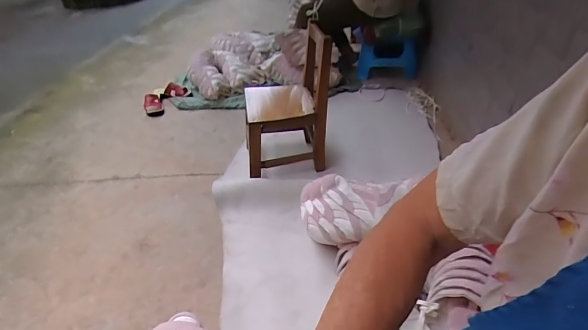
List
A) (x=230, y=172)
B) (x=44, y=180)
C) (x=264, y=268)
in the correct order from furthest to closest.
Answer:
(x=44, y=180) > (x=230, y=172) > (x=264, y=268)

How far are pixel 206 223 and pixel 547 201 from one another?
1075 mm

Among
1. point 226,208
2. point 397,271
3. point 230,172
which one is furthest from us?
point 230,172

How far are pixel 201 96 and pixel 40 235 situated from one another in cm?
113.3

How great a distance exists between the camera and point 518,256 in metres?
0.263

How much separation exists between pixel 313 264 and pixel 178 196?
616 mm

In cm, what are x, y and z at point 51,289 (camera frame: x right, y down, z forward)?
(-69.7, 35.8, 103.2)

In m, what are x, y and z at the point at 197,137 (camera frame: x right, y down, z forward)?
(-0.463, -0.132, 1.712)

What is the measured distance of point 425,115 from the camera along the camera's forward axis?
67.15 inches

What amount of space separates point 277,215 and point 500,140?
93.9 centimetres

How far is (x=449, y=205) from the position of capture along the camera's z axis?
29.1 centimetres

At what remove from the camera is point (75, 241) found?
3.902ft

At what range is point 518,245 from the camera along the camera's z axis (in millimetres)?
259

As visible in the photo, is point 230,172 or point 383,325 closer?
point 383,325

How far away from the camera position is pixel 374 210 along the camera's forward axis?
2.786 ft

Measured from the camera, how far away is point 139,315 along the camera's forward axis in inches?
35.66

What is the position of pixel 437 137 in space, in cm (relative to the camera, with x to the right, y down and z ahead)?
(62.6, -12.1, 156.1)

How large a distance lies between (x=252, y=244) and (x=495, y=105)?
0.826m

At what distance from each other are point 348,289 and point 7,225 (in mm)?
1437

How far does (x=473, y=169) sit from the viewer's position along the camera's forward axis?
279mm

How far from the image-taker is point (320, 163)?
4.417 feet

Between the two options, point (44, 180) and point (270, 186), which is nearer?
point (270, 186)
